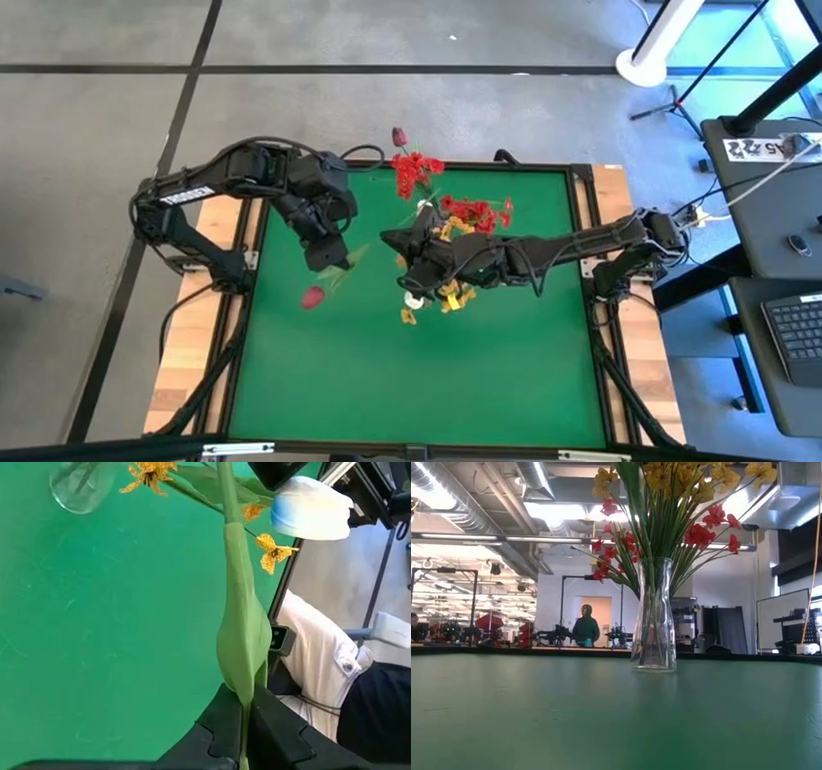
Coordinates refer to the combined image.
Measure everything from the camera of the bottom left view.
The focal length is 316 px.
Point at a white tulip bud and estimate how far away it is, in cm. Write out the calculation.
Pixel: (309, 512)
Edge pixels: (272, 500), (348, 518)
Span in pixels = sqrt((348 - 272)**2 + (518 - 500)**2) = 78 px
True span ~ 4.4 cm
Depth = focal length * true span / span in pixels = 316 * 4.4 / 78 = 17.8 cm
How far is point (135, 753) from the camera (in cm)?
44.1
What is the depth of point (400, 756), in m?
0.807
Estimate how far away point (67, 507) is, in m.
0.365
